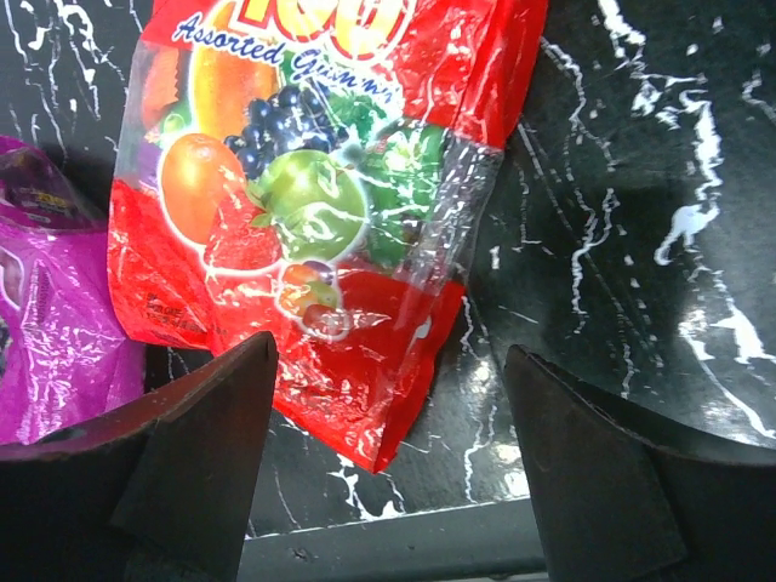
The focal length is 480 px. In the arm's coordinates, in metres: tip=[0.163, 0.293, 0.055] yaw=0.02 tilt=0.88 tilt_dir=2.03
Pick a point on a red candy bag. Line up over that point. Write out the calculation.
Red candy bag: at (315, 206)
Going straight down, the gripper lands at: (400, 352)
Offset right in the picture ≈ -0.023 m
Offset up in the picture ≈ 0.047 m
Picture right, in the arm's axes = (cos(yaw), sin(yaw)) = (cos(0.02), sin(0.02)) = (1.000, 0.020)
Picture up, in the arm's axes = (-sin(yaw), cos(yaw)) = (-0.020, 1.000)
Move = offset right × picture right + offset up × picture up = -0.023 × (1.000, 0.020) + 0.047 × (-0.020, 1.000) = (-0.024, 0.047) m
Goal = tip + move = (0.163, 0.293) + (-0.024, 0.047) = (0.139, 0.340) m
Distance to move = √((-0.024)² + 0.047²) = 0.053 m
Already lined up (within 0.02 m)? 0.053 ≥ 0.02, so no
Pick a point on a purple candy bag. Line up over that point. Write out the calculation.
Purple candy bag: at (55, 315)
Going straight down, the gripper lands at: (400, 352)
Offset right in the picture ≈ -0.149 m
Offset up in the picture ≈ 0.007 m
Picture right, in the arm's axes = (cos(yaw), sin(yaw)) = (cos(0.02), sin(0.02)) = (1.000, 0.020)
Picture up, in the arm's axes = (-sin(yaw), cos(yaw)) = (-0.020, 1.000)
Move = offset right × picture right + offset up × picture up = -0.149 × (1.000, 0.020) + 0.007 × (-0.020, 1.000) = (-0.149, 0.004) m
Goal = tip + move = (0.163, 0.293) + (-0.149, 0.004) = (0.014, 0.297) m
Distance to move = √((-0.149)² + 0.004²) = 0.149 m
Already lined up (within 0.02 m)? 0.149 ≥ 0.02, so no
